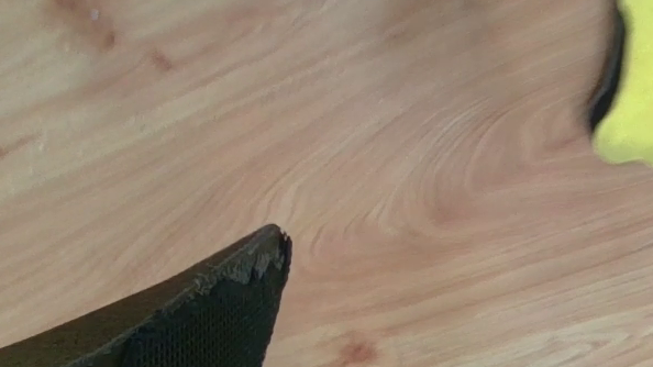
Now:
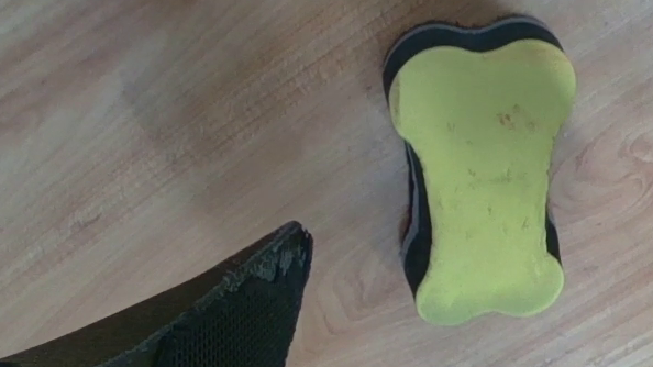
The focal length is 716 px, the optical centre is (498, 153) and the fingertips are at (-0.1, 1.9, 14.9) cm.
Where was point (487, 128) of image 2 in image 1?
out of view
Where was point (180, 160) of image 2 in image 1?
[470, 5]
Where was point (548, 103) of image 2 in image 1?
out of view
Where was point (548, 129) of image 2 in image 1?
out of view
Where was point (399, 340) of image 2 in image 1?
[563, 186]
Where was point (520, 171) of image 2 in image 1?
out of view
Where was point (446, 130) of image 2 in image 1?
[649, 10]
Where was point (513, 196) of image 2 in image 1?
out of view
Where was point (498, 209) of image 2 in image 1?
out of view
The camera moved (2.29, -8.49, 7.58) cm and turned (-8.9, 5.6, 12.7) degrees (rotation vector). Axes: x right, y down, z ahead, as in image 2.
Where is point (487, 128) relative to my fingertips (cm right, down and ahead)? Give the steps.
In image 1: out of view, so can't triangulate
Depth ≈ 15.0 cm
Right of the camera = (x - centre x) · depth / focal length = (487 - 498) · 15.0 / 716 = -0.2 cm
Down from the camera = (y - centre y) · depth / focal length = (128 - 153) · 15.0 / 716 = -0.5 cm
Offset = (right, down, depth) - fingertips = (-0.2, -0.5, 15.0) - (-0.1, 1.9, 14.9) = (-0.1, -2.4, 0.1) cm
Is that point where the fingertips would close? no
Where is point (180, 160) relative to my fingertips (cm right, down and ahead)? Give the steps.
In image 1: (470, 5)
Lens distortion: small
Without the rotation = (470, 5) rotated by (8.9, -5.6, -12.7) degrees = (350, -99)
Shift in y = -99 - 160 = -259 px
Pixels from centre = -99 - 153 = -252 px
Depth = (focal length · move down - pixels from centre · move ahead) / shift = (716 · (-8.49) - (-252) · 7.58) / (-259) = (-6078.84 - (-1910.16)) / (-259) = -4168.68 / (-259) = 16.1 cm
Right of the camera = (x - centre x) · depth / focal length = (180 - 498) · 16.1 / 716 = -7.2 cm
Down from the camera = (y - centre y) · depth / focal length = (160 - 153) · 16.1 / 716 = 0.2 cm
Offset = (right, down, depth) - fingertips = (-7.2, 0.2, 16.1) - (-0.1, 1.9, 14.9) = (-7.1, -1.7, 1.2) cm
Is that point where the fingertips would close? no
